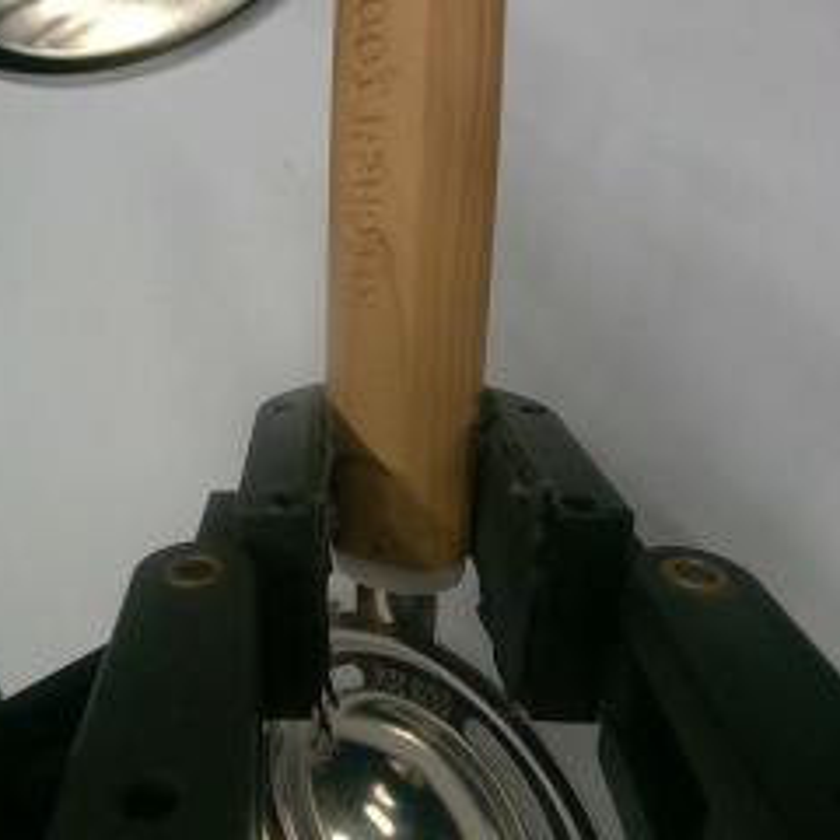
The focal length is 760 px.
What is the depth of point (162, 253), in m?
0.193
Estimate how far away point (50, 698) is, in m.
0.066
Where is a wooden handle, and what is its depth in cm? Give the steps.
Location: (414, 110)
Edge pixels: (332, 282), (489, 289)
Apparent span = √((489 − 332)² + (289 − 282)²) = 157 px
True span ≈ 1.9 cm
Depth = focal length × true span ÷ apparent span = 760 × 1.9 ÷ 157 = 9.2 cm
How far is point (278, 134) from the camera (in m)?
0.201
